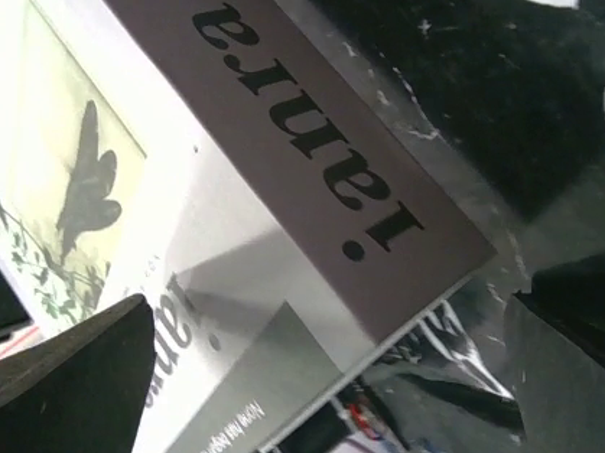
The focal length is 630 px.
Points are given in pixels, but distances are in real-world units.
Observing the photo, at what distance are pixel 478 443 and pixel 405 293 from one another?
198 mm

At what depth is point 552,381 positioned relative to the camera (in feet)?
0.378

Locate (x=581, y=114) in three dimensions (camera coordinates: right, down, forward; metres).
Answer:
(0.042, -0.017, 0.092)

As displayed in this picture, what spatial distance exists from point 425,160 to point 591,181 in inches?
1.96

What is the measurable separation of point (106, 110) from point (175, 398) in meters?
0.080

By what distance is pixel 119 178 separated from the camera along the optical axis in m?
0.155

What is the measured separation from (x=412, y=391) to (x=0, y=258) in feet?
0.681

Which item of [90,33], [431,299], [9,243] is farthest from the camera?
[9,243]

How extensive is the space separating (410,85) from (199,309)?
0.230 feet

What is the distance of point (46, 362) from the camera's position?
0.101m

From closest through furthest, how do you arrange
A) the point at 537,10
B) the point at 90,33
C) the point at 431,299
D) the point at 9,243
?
1. the point at 537,10
2. the point at 431,299
3. the point at 90,33
4. the point at 9,243

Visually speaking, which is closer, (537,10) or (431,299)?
(537,10)

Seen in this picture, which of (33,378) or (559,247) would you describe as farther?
(559,247)

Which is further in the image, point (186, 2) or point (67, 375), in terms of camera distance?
point (186, 2)

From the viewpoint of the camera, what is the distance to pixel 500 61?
0.101 meters

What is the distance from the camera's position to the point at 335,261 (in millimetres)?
113

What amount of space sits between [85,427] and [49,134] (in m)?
0.094

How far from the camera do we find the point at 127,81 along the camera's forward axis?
13.4cm

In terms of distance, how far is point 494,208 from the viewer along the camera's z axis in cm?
13.3

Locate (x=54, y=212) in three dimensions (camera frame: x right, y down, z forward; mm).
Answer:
(-74, -4, 191)

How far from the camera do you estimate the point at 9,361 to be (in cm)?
10.5

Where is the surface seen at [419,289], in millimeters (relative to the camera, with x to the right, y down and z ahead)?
(22, 12, 115)

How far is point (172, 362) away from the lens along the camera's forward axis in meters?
0.169
